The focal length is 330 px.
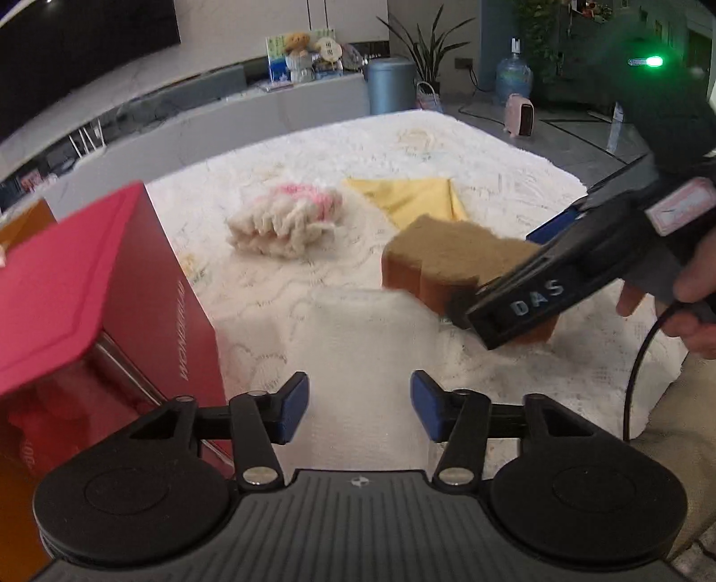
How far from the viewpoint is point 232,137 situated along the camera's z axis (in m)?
1.363

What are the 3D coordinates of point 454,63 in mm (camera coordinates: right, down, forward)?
(631, -1575, 1765)

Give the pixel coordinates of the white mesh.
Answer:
(371, 340)

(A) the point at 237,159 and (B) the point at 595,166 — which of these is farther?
(B) the point at 595,166

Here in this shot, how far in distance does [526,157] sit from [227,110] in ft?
4.551

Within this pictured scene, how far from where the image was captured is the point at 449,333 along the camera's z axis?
20.1cm

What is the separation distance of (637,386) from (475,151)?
350 millimetres

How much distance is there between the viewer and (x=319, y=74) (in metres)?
1.420

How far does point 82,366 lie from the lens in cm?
6.8

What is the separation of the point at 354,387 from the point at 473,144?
38.7 centimetres

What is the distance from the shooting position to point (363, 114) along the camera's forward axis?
156.4cm

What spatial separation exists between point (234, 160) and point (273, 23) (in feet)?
4.810

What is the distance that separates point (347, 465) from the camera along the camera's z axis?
15.1 cm

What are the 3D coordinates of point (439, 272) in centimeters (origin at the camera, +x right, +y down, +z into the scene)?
(4.5, -1.4, 18.7)

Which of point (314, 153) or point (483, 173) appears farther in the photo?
point (314, 153)

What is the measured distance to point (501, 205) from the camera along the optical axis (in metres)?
0.301

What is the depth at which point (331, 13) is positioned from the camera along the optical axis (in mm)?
1292

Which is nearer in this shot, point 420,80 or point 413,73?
point 413,73
